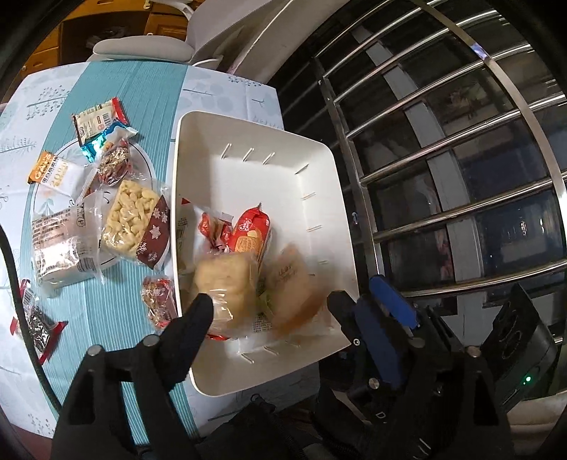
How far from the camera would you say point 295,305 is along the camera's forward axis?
28.1 centimetres

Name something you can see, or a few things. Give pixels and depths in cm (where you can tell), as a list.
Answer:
- blurred pale packet (292, 287): 28.5 cm
- white bin (319, 170): 36.5 cm
- red biscuit pack (250, 235): 25.3 cm
- pale bread pack (227, 283): 19.9 cm
- puffed-rice bar (133, 216): 21.1 cm
- steel window grille (443, 177)

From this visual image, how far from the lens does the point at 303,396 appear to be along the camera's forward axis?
1.034ft

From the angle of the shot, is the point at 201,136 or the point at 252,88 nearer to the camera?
the point at 201,136

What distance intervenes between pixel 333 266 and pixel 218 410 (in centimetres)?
28.9

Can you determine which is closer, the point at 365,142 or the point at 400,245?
the point at 400,245

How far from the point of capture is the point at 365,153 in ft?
1.41

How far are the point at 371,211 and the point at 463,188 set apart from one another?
19.8 centimetres

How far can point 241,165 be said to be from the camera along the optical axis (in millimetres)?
341

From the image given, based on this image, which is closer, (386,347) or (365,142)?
(386,347)

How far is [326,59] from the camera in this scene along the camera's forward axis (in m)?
0.47

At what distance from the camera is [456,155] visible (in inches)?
10.29

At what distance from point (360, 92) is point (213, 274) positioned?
505 millimetres

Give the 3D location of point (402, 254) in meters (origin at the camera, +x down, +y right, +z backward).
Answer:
(0.027, 0.229, -0.372)

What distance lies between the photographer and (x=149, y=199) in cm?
22.8

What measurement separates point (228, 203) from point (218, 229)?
2.80 inches

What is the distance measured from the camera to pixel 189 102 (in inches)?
12.17

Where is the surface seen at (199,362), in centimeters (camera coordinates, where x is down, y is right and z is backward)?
(15.7, -10.7, -23.6)
